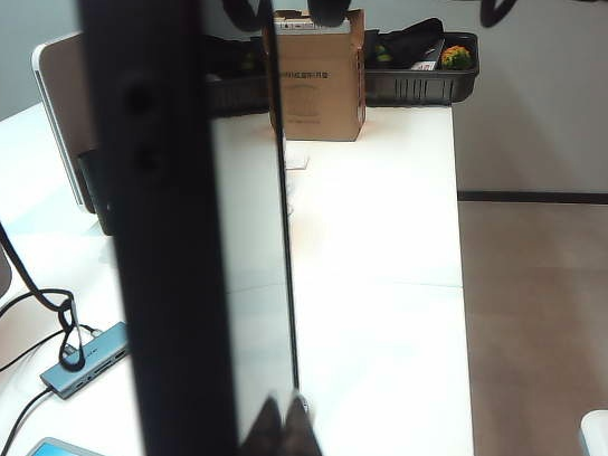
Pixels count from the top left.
Pixel (306, 39) closer than pixel (488, 50)? True or false?
True
I'd like to know the distance between pixel (571, 102) and pixel (488, 50).
About 0.41 m
From the camera's point of view, is pixel (500, 323) or pixel (401, 0) farther away?
Pixel (401, 0)
What is the depth value of pixel (556, 142)?
About 2.19 m
what is distance of pixel (571, 102) to the camera
About 2.09 m
Estimate the camera's range to pixel (391, 123).
About 1.40 m
Not the pixel distance, the real one: how far is pixel (306, 39) from pixel (556, 142)?
About 1.47 m
